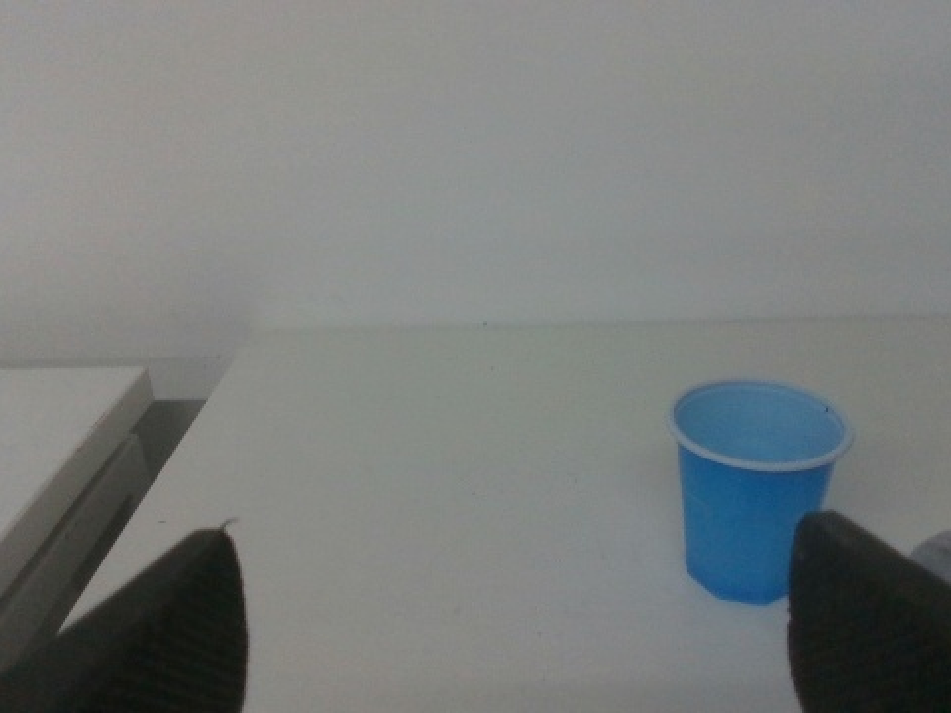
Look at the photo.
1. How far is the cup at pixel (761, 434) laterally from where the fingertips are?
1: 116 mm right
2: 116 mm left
1
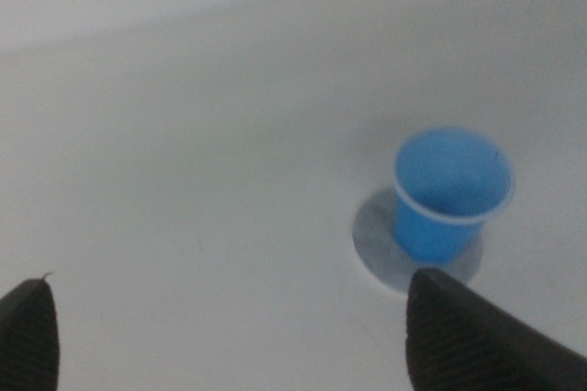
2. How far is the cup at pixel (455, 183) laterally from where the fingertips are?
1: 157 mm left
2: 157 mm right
2
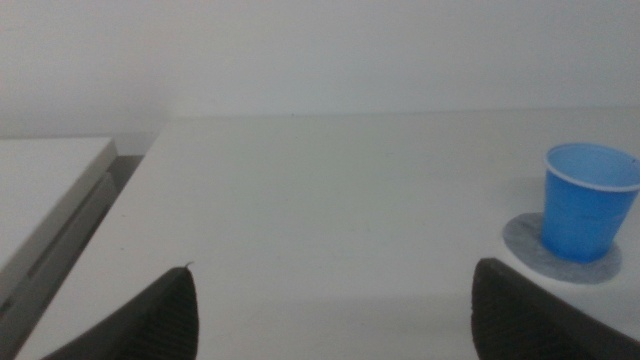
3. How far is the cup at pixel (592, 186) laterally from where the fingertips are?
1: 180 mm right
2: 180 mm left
1
